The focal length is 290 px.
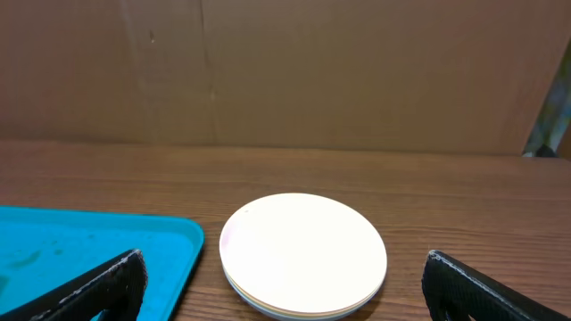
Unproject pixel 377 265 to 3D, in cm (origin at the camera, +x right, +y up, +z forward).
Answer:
(9.9, -11.1, 30.2)

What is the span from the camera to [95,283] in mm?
71

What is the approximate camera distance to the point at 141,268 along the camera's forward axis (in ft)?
0.306

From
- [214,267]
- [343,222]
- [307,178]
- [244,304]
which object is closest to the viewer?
[244,304]

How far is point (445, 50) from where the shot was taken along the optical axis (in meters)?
0.501

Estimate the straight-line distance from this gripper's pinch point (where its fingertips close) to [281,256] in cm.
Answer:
23.1

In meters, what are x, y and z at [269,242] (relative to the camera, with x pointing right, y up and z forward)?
(-0.015, -0.096, 0.331)

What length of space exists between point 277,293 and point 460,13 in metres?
0.513

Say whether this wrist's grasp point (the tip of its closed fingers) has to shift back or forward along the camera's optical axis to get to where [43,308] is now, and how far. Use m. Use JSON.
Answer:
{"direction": "back", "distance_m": 0.036}

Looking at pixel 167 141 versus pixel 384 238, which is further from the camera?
pixel 167 141

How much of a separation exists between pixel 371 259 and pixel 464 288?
9.97 inches

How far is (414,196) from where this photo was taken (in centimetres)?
45.9

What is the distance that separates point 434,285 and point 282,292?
0.678 feet

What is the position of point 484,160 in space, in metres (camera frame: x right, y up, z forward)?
(0.402, -0.003, 0.574)

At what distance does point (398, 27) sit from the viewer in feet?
1.613

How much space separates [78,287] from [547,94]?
2.327ft

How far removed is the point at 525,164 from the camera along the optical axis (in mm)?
558

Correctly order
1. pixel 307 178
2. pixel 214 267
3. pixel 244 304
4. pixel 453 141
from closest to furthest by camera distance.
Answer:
pixel 244 304
pixel 214 267
pixel 307 178
pixel 453 141

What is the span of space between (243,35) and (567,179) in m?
0.633

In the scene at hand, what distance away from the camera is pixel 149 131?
63.7cm

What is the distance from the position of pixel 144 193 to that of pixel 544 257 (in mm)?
554

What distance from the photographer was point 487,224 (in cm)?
39.7

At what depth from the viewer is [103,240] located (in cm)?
36.4

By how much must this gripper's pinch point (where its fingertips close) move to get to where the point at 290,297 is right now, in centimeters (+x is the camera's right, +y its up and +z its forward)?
(0.7, -9.2, 17.1)

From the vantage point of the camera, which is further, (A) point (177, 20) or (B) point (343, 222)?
(A) point (177, 20)

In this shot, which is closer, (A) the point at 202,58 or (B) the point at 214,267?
(B) the point at 214,267

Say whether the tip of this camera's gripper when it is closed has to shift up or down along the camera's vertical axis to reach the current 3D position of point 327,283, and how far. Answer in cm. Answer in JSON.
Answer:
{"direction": "down", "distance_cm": 8.7}
